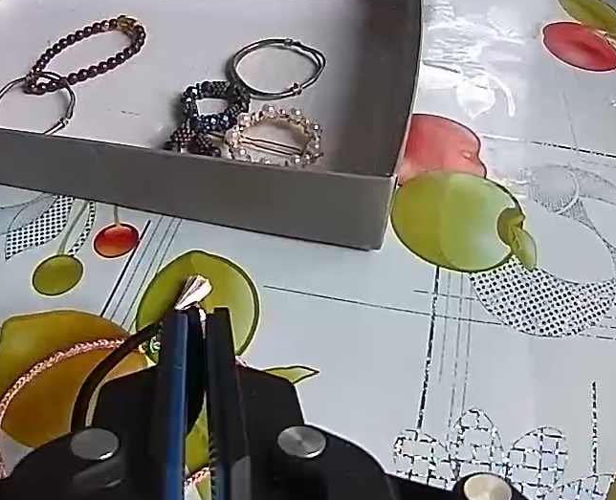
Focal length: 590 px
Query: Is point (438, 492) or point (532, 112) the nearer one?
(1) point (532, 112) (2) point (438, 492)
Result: 2
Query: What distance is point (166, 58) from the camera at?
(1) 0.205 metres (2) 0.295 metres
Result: 2
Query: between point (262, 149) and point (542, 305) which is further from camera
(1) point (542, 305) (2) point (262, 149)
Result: 2
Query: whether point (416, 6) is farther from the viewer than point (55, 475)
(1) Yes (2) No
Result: 1
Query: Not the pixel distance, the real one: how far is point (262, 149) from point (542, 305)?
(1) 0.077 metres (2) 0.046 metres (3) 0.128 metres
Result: 3
